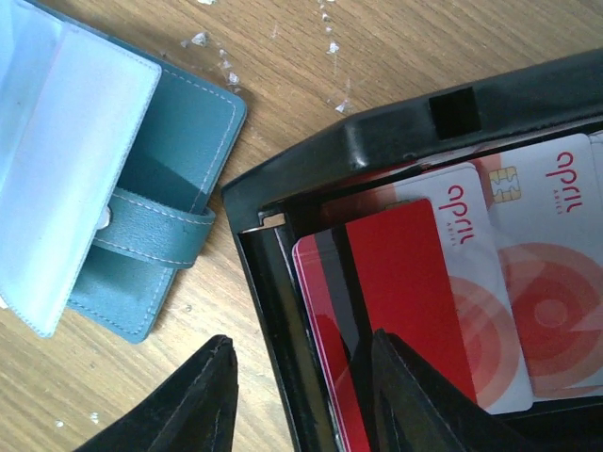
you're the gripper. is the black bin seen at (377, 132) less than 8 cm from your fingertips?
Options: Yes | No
Yes
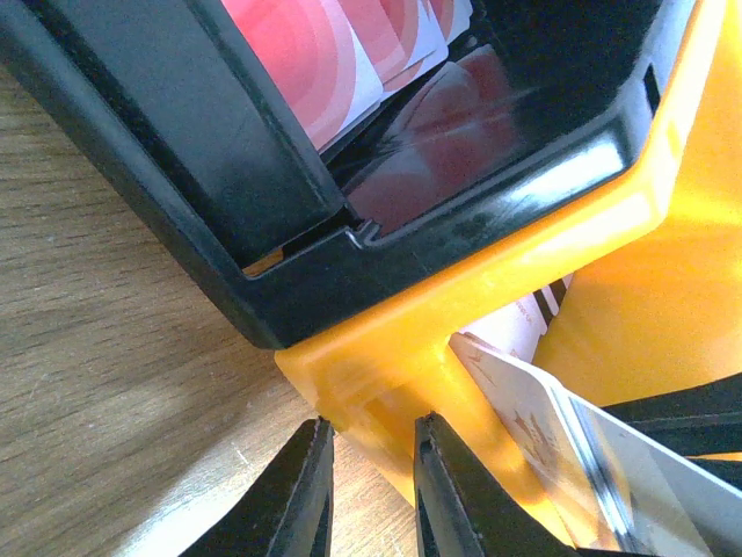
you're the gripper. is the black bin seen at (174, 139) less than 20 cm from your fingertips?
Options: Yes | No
Yes
